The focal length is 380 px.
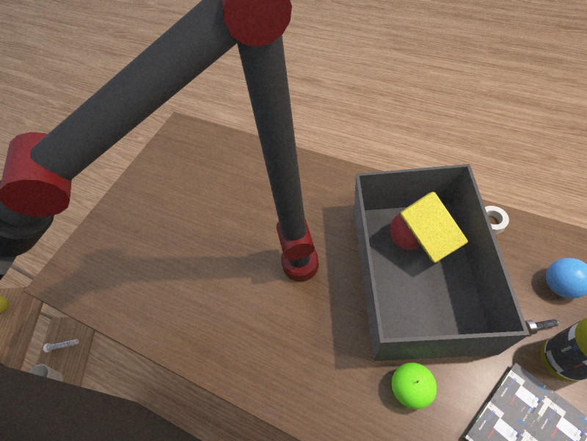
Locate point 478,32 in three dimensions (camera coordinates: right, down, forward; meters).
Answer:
(1.052, -1.064, 2.170)

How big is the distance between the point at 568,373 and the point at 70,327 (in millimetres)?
1571

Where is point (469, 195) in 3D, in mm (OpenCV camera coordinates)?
(311, -43, 676)

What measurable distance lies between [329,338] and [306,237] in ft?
0.609

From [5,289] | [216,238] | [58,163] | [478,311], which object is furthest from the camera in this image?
[5,289]

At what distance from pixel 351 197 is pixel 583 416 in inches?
20.19

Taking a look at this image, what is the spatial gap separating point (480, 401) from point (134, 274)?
65.4 cm

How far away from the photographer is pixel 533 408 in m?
0.562

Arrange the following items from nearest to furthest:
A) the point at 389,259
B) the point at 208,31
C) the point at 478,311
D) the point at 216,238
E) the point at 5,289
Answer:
the point at 208,31 < the point at 478,311 < the point at 389,259 < the point at 216,238 < the point at 5,289

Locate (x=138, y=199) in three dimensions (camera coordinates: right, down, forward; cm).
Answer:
(-35.2, -4.7, 86.6)

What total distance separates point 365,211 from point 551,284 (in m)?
0.341

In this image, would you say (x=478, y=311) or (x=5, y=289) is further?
(x=5, y=289)

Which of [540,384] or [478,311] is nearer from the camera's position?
[540,384]

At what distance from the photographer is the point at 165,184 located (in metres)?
0.881

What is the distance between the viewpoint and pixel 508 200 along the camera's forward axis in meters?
1.583

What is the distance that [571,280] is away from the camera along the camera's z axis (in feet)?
2.003

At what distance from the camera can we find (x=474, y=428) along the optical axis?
0.556 metres

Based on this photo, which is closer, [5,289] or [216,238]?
[216,238]

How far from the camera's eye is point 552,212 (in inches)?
60.34

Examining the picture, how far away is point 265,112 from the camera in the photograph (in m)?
0.386

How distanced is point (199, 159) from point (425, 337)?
2.083ft

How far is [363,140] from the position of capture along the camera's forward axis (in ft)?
6.029

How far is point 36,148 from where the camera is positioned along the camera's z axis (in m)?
0.332
